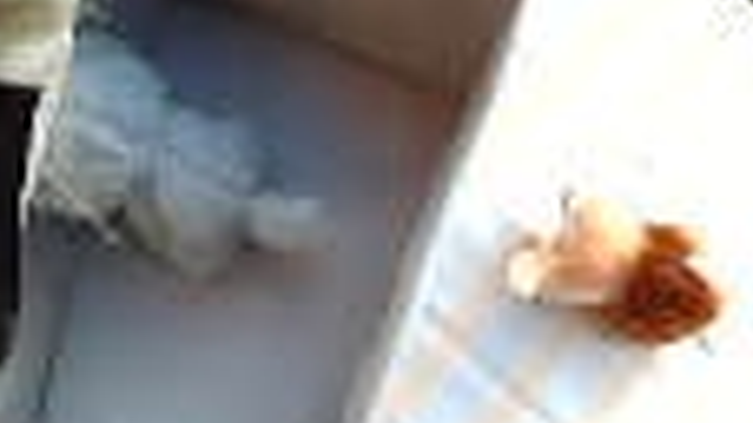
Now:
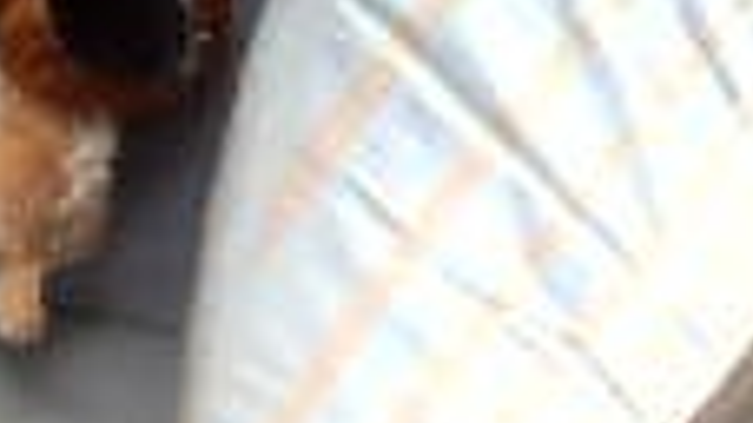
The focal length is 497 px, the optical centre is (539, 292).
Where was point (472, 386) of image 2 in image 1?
out of view
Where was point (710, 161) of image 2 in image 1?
[688, 401]
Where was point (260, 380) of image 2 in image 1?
out of view
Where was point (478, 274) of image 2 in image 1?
out of view
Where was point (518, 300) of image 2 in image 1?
out of view
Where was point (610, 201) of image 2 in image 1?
out of view
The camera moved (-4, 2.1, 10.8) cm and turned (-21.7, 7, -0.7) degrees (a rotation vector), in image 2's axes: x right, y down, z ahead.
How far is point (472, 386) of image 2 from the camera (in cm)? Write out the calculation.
Same point in image 1: out of view, so can't triangulate
Estimated depth: about 30.7 cm
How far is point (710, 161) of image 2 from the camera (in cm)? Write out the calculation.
Same point in image 1: (688, 401)
Lens distortion: too large to triangulate
Estimated depth: about 31.7 cm
